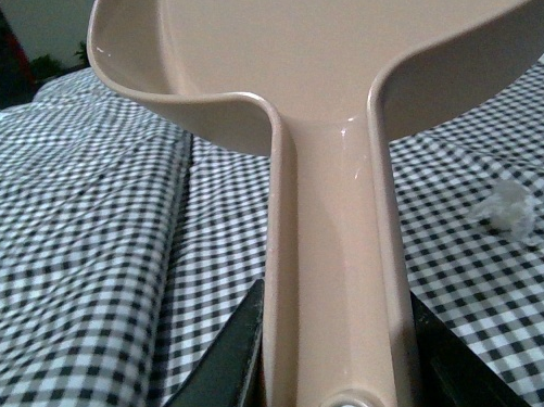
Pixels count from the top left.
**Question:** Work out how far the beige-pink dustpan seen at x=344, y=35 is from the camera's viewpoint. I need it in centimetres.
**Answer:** ~19.4 cm

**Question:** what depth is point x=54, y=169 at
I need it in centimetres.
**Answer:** ~75.3 cm

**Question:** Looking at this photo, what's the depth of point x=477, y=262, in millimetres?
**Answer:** ~459 mm

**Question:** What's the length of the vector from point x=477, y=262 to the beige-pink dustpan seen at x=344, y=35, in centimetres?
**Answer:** ~35.5 cm

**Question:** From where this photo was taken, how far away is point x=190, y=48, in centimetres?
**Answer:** ~23.5 cm

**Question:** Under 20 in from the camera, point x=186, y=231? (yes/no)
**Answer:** No

